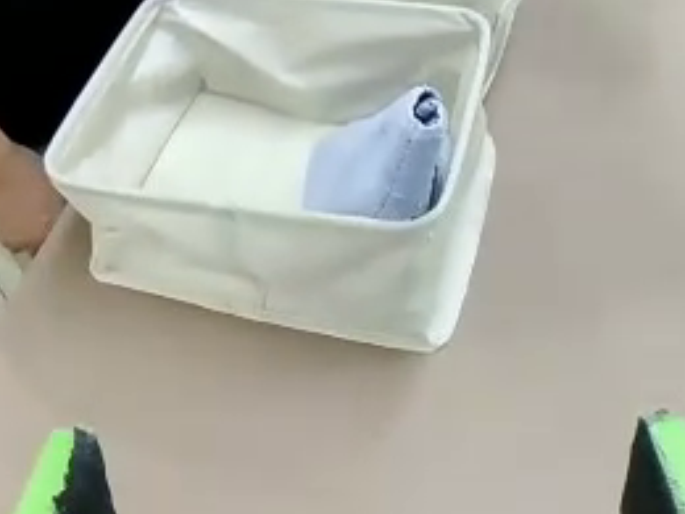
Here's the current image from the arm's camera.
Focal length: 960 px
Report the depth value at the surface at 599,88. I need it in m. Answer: 0.819
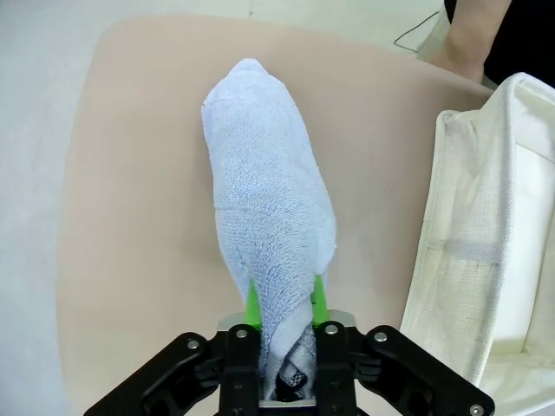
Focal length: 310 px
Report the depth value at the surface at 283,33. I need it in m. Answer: 0.280
